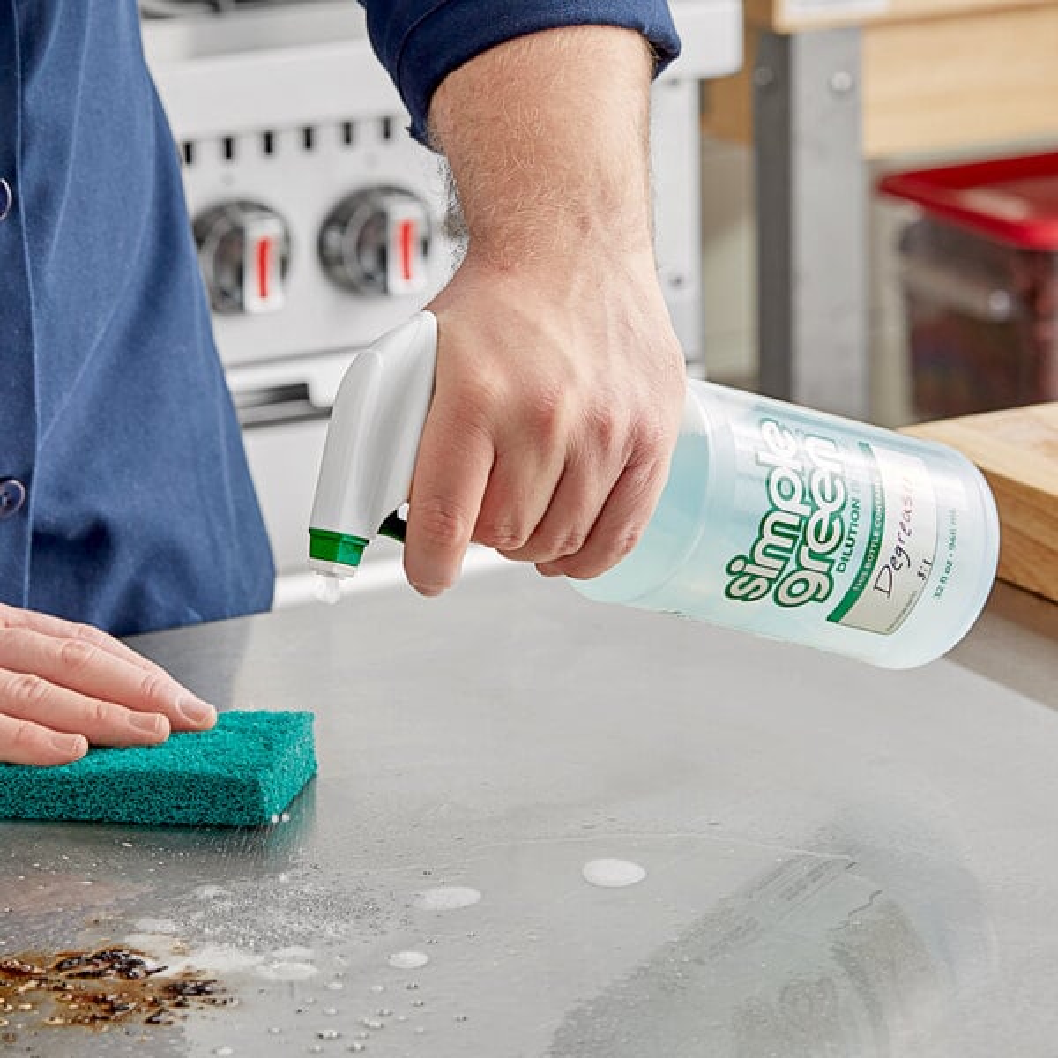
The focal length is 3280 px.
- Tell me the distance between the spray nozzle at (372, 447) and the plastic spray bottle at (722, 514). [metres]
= 0.18
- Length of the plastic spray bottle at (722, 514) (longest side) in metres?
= 0.28
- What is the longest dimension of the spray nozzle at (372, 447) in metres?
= 0.10
